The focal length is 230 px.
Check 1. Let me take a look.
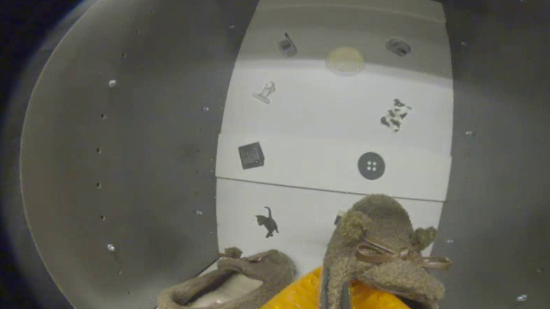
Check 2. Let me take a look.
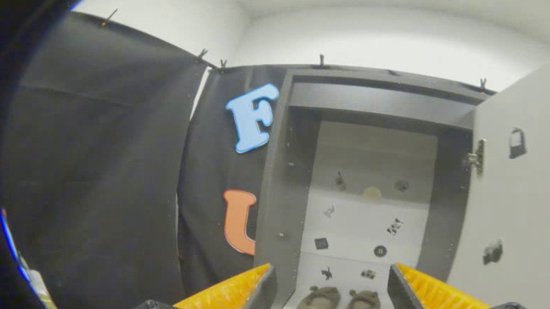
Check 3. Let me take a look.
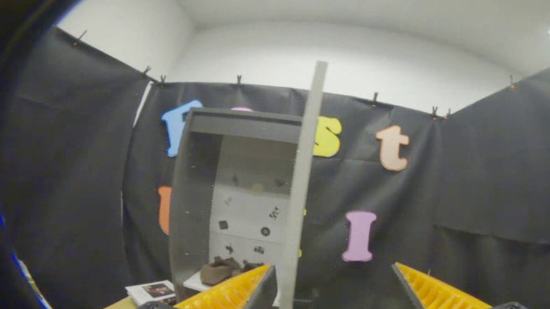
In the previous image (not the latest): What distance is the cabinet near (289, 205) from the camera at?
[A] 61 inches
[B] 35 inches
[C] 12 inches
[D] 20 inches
D
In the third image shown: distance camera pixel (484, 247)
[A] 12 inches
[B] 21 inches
B
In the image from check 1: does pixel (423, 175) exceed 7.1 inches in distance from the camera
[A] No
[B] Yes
B
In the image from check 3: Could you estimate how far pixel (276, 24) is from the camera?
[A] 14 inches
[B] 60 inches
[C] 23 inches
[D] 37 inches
B
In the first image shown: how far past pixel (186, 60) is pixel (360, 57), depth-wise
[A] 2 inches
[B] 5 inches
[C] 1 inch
A
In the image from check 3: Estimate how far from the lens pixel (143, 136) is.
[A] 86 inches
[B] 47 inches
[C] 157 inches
B
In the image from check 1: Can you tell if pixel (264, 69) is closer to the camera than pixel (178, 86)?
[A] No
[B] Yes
A
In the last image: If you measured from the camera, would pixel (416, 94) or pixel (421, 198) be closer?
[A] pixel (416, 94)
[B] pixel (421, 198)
B
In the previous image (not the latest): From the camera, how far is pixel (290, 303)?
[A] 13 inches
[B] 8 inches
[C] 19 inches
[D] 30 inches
C
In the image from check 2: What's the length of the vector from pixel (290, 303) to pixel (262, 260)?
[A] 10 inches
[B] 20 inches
A
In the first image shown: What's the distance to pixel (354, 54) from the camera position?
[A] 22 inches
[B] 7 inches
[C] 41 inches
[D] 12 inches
D
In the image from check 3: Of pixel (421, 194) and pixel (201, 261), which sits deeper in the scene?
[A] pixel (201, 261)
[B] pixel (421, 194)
B
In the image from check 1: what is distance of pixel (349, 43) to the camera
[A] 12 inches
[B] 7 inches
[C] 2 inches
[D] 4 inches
A
